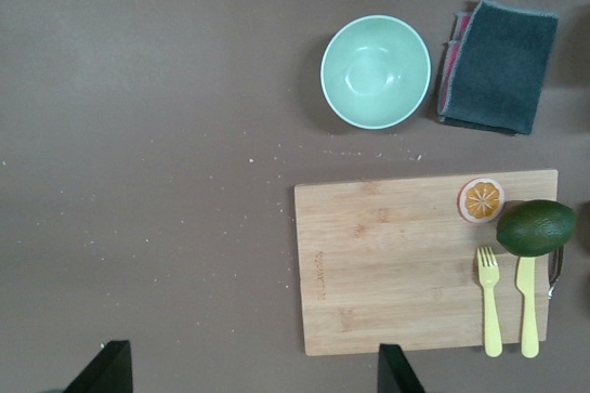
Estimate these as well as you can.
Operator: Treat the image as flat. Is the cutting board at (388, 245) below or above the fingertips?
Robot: Above.
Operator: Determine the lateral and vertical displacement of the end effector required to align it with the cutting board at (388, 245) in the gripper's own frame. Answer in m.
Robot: Right 0.145 m; down 0.040 m.
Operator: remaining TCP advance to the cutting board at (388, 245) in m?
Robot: 0.371 m.
